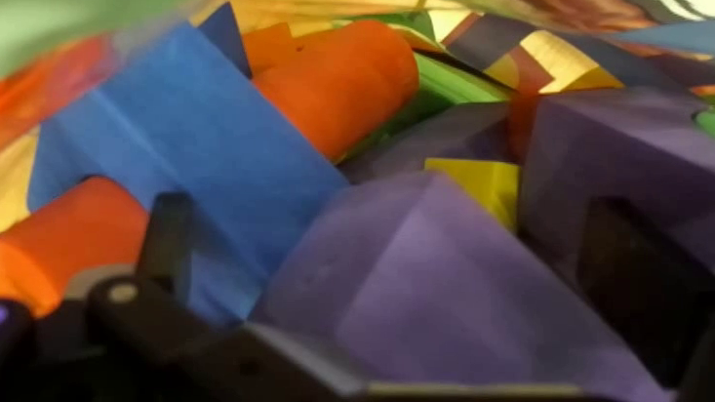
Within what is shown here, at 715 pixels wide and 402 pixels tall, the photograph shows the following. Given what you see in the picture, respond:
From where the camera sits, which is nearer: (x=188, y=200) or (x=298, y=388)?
(x=298, y=388)

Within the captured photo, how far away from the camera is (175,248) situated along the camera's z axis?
12.9 cm

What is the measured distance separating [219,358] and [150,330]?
17 mm

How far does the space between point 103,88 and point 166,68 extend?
0.02 metres

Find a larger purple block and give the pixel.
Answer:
(665, 154)

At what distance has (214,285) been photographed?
168 mm

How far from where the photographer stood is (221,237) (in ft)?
0.54

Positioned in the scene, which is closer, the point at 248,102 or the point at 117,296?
the point at 117,296

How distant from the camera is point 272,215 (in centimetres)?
16.9

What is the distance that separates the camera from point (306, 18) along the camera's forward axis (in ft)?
1.10

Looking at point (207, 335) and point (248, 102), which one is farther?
point (248, 102)

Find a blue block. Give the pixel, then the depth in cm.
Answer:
(188, 136), 16.8 cm

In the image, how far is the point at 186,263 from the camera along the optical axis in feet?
0.44

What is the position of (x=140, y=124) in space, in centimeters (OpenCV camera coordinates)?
(-5.1, -1.8, 16.5)

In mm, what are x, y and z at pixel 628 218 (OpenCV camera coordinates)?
(54, 3, 154)

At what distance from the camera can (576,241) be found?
0.575ft

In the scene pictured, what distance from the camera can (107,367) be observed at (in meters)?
0.11

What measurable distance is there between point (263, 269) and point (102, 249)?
0.123 ft
